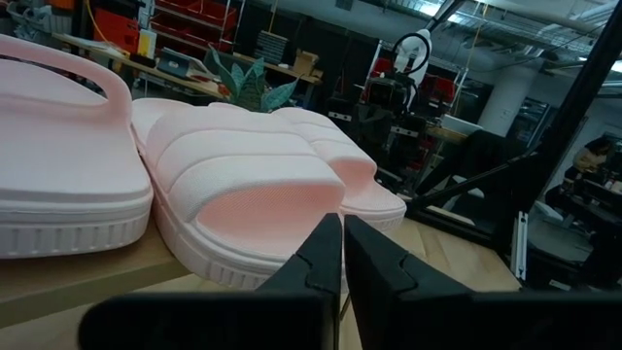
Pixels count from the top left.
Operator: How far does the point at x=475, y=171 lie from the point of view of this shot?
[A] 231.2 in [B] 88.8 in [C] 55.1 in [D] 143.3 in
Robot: B
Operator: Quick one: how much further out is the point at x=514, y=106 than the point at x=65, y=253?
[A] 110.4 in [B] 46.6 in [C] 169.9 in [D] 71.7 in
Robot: C
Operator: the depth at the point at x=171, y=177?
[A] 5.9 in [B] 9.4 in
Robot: A
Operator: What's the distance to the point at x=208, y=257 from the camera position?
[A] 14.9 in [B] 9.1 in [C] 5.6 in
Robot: C
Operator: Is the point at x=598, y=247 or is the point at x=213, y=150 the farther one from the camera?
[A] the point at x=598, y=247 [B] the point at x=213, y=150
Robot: A
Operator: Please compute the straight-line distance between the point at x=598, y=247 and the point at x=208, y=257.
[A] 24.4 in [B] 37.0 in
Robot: B
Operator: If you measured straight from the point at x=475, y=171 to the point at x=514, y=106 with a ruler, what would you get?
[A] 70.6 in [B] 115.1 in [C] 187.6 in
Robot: B
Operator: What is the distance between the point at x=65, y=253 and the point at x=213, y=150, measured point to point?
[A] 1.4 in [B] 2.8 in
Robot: B
